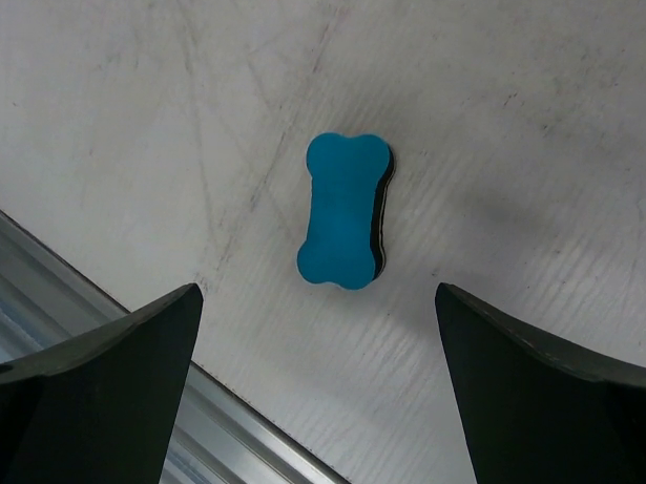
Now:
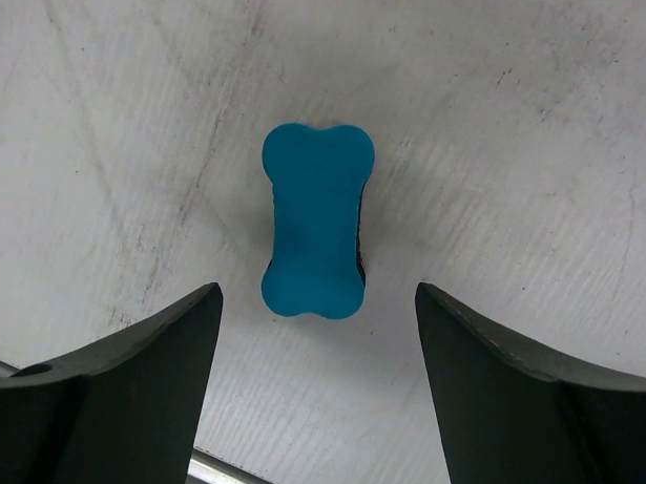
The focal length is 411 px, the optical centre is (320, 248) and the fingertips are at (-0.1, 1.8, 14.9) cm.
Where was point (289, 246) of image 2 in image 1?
[319, 227]
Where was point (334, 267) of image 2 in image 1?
[352, 245]
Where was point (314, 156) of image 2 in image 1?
[342, 157]
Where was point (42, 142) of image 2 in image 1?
[169, 148]
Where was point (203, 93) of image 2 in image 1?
[276, 115]
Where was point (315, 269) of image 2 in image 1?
[337, 246]
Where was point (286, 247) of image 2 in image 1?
[317, 228]
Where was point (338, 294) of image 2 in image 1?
[355, 268]
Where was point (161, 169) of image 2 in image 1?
[241, 169]
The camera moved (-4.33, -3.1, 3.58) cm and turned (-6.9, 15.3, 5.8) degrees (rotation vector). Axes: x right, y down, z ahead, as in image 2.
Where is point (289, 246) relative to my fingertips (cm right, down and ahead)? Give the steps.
Same point in image 1: (319, 227)
Lens distortion: small
With the camera's turn undone = (319, 227) rotated by (6.9, -15.3, -5.8) degrees = (201, 181)
Parallax in x = 201 - 289 = -88 px
Pixels from centre = 201 - 320 = -119 px
Depth = (focal length * move right - pixels from centre * move ahead) / parallax = (411 * (-4.33) - (-119) * 3.58) / (-88) = (-1779.63 - (-426.02)) / (-88) = -1353.61 / (-88) = 15.4 cm
Right of the camera = (x - centre x) * depth / focal length = (289 - 320) * 15.4 / 411 = -1.2 cm
Down from the camera = (y - centre y) * depth / focal length = (246 - 248) * 15.4 / 411 = -0.1 cm
Offset = (right, down, depth) - fingertips = (-1.2, -0.1, 15.4) - (-0.1, 1.8, 14.9) = (-1.1, -1.9, 0.5) cm
Between the fingers? no
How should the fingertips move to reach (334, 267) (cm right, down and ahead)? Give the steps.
Same point in image 1: (352, 245)
Lens distortion: small
With the camera's turn undone = (352, 245) rotated by (6.9, -15.3, -5.8) degrees = (238, 197)
Parallax in x = 238 - 334 = -96 px
Pixels from centre = 238 - 320 = -82 px
Depth = (focal length * move right - pixels from centre * move ahead) / parallax = (411 * (-4.33) - (-82) * 3.58) / (-96) = (-1779.63 - (-293.56)) / (-96) = -1486.07 / (-96) = 15.5 cm
Right of the camera = (x - centre x) * depth / focal length = (334 - 320) * 15.5 / 411 = 0.5 cm
Down from the camera = (y - centre y) * depth / focal length = (267 - 248) * 15.5 / 411 = 0.7 cm
Offset = (right, down, depth) - fingertips = (0.5, 0.7, 15.5) - (-0.1, 1.8, 14.9) = (0.6, -1.1, 0.6) cm
Between the fingers? maybe
